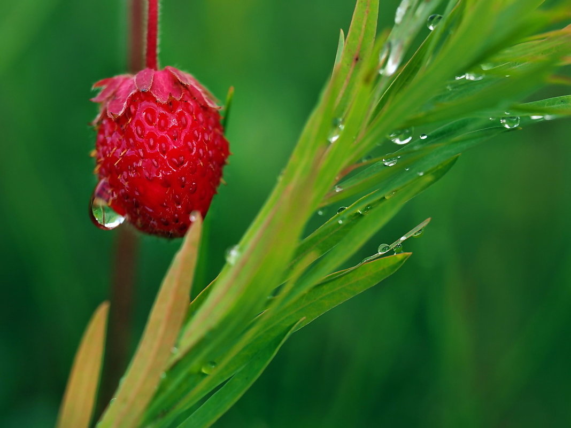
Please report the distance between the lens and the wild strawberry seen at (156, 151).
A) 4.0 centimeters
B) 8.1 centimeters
B)
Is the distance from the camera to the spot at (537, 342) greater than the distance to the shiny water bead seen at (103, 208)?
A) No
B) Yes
B)
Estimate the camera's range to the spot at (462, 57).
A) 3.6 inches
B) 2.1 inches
B)
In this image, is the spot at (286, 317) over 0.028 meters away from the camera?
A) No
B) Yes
B)
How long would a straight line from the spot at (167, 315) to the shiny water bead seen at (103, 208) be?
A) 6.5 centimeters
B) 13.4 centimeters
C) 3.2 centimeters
C)
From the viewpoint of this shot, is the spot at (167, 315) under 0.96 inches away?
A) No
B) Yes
A)
